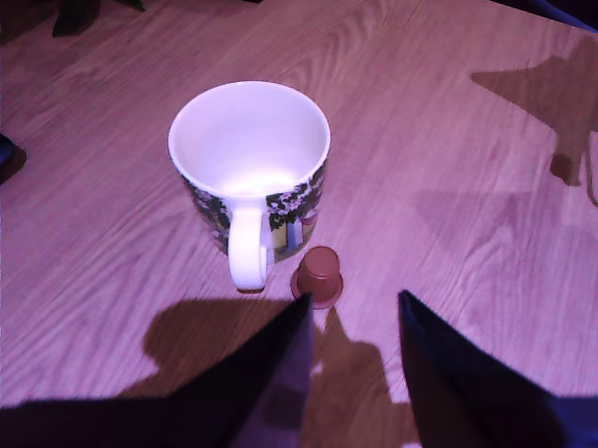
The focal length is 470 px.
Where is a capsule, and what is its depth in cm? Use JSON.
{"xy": [319, 273], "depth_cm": 24.9}
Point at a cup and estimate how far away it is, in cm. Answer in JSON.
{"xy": [249, 159], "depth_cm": 29.9}
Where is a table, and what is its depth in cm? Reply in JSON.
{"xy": [468, 159], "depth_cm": 34.3}
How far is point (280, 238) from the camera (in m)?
0.26
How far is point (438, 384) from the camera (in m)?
0.09
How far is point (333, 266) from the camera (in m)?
0.25
